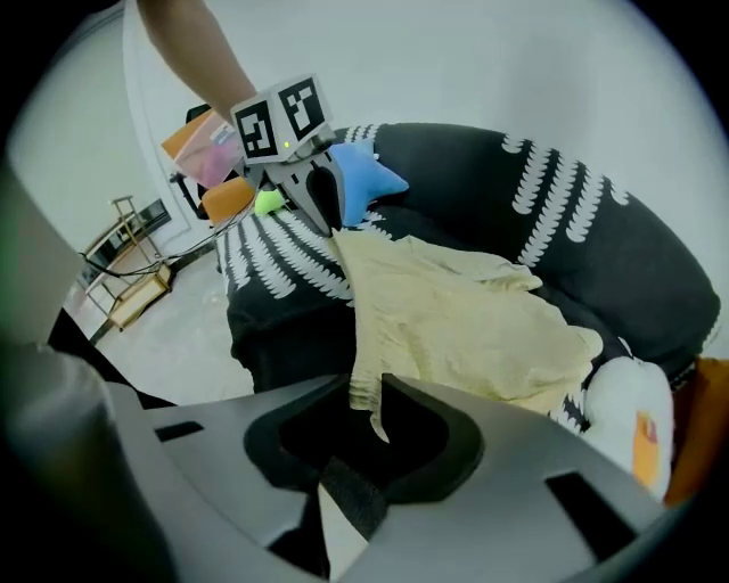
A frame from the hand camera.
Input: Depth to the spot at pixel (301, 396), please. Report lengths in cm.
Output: 7.2 cm or so.
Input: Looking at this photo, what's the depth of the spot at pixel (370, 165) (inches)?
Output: Its depth is about 16.8 in.
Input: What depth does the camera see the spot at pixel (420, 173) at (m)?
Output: Depth: 0.427 m.
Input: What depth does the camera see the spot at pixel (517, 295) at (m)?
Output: The depth is 0.249 m.
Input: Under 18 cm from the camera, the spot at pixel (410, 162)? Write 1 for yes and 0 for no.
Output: 0
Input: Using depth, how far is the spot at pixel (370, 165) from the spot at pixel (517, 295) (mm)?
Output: Close to 482 mm.
